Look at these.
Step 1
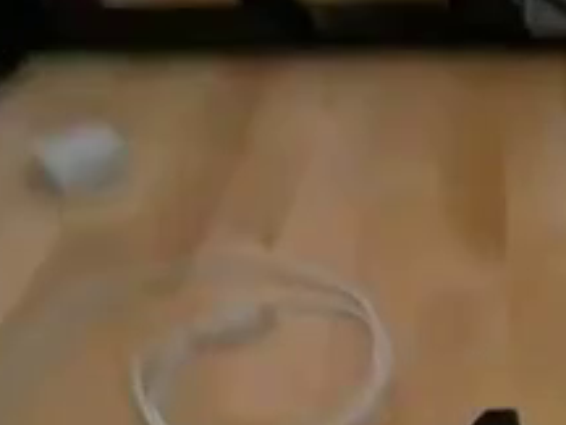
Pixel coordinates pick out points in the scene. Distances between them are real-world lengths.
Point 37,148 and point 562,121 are 34.0 centimetres apart.
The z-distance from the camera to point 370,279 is 44.8 centimetres.
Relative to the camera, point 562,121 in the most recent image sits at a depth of 54.8 centimetres.
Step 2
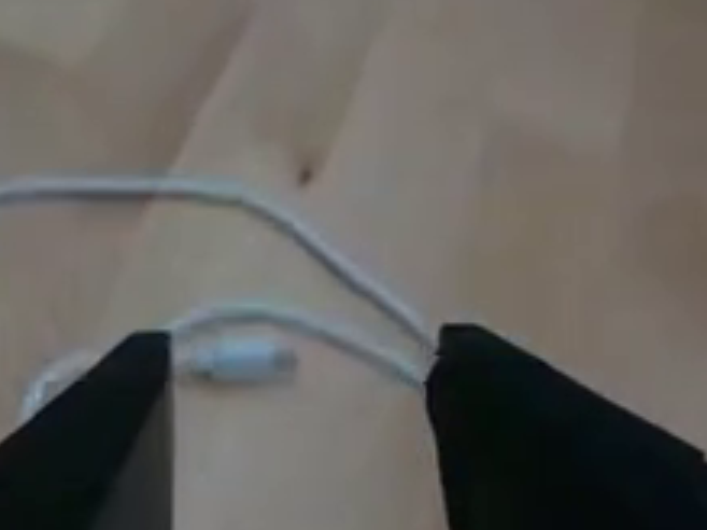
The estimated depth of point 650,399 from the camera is 29.0 centimetres.
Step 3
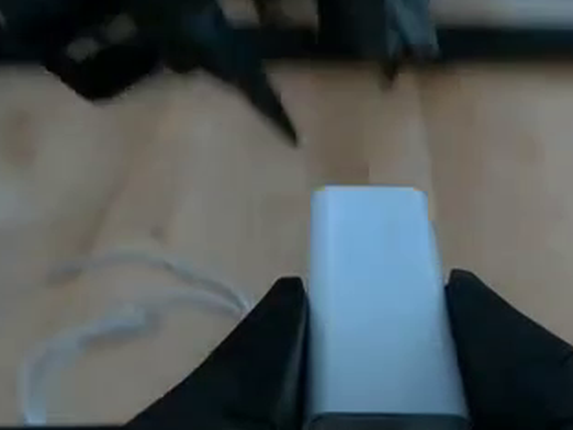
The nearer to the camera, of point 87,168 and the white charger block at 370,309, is the white charger block at 370,309.
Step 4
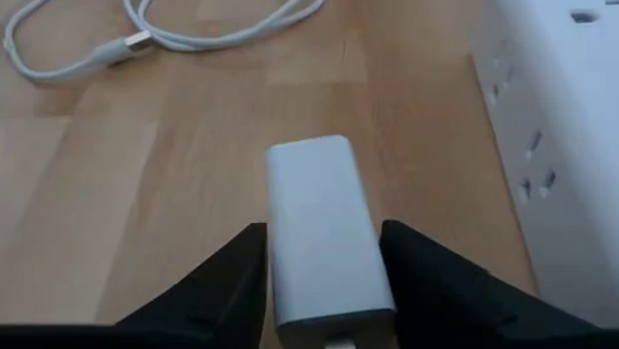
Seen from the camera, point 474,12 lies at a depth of 19.2 centimetres.
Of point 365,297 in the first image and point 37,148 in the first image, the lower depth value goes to point 365,297 in the first image.
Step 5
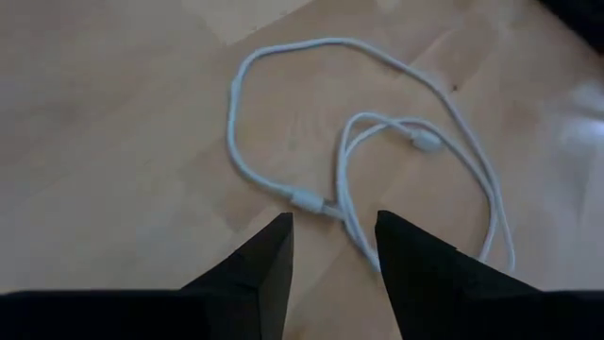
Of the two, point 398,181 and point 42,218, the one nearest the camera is point 42,218.
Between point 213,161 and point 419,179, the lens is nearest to point 213,161.
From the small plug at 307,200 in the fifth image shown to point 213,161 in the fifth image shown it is 5.0 centimetres.
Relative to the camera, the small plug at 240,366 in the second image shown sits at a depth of 26.9 centimetres.
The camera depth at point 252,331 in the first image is 42.9 centimetres.
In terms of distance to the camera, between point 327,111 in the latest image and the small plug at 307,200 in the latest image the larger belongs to point 327,111 in the latest image.
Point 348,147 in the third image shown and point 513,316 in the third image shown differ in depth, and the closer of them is point 513,316 in the third image shown.
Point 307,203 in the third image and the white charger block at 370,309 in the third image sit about 30.4 centimetres from each other.
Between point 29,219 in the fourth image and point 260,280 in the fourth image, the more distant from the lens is point 29,219 in the fourth image.
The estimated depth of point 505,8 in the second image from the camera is 37.6 centimetres.
